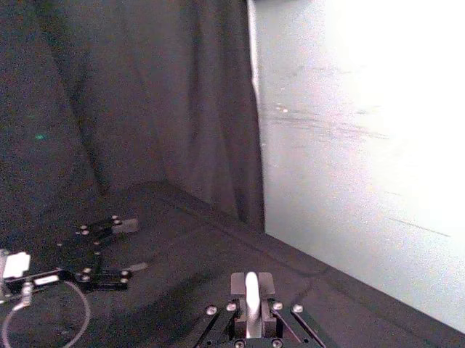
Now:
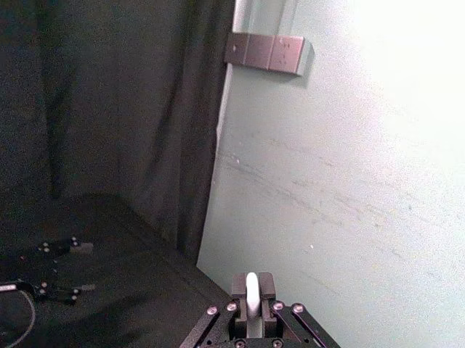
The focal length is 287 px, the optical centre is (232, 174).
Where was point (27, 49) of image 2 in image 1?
[32, 38]
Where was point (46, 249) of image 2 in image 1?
[85, 232]
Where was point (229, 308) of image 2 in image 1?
on the gripper
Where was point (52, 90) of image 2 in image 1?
[70, 79]
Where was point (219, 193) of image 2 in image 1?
[272, 154]
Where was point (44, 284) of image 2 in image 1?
[87, 270]
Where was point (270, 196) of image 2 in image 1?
[333, 139]
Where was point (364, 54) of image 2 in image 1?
out of view
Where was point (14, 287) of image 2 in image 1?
[57, 278]
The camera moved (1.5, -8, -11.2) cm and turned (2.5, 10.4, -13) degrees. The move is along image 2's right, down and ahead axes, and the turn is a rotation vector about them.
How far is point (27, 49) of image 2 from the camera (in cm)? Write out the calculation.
Same point in image 1: (32, 38)
Lens distortion: small
Without the rotation = (32, 38) rotated by (-2.5, -10.4, 13) degrees = (-9, -18)
Disparity in y = -18 − 49 = -67 px
Pixels from centre = -18 − 174 = -192 px
Depth = (focal length × move down − pixels from centre × move ahead) / disparity = (287 × (-8) − (-192) × (-11.2)) / (-67) = (-2296 − 2150.4) / (-67) = -4446.4 / (-67) = 66.4 cm
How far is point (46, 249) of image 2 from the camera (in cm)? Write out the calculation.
Same point in image 1: (85, 232)
Lens distortion: small
Without the rotation = (85, 232) rotated by (-2.5, -10.4, 13) degrees = (-2, 207)
Disparity in x = -2 − 46 = -48 px
Pixels from centre = -2 − 232 = -234 px
Depth = (focal length × move right − pixels from centre × move ahead) / disparity = (287 × 1.5 − (-234) × (-11.2)) / (-48) = (430.5 − 2620.8) / (-48) = -2190.3 / (-48) = 45.6 cm
